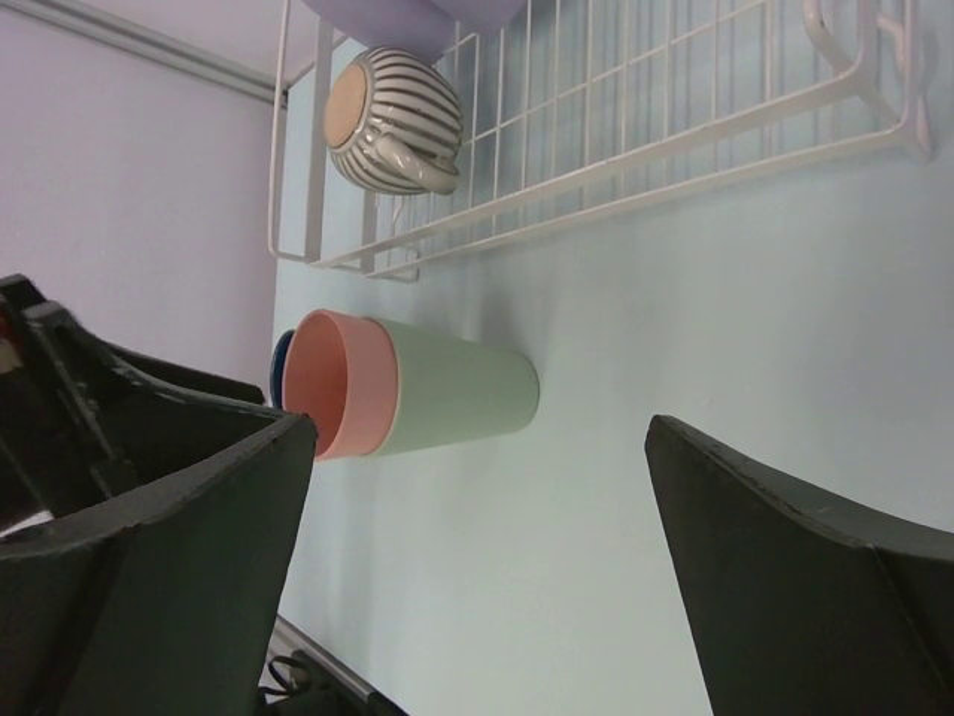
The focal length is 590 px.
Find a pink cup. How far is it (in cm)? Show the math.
Location: (359, 384)
Endpoints: (340, 313), (340, 457)
Size in the image = 457 - 313 = 144 px
Real size ≈ 7.9 cm
Depth = focal length * real size / size in the image = 590 * 7.9 / 144 = 32.4 cm
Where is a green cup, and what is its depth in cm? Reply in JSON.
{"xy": [462, 388], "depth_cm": 35.6}
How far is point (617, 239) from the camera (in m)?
0.37
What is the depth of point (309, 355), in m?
0.37
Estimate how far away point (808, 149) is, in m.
0.28
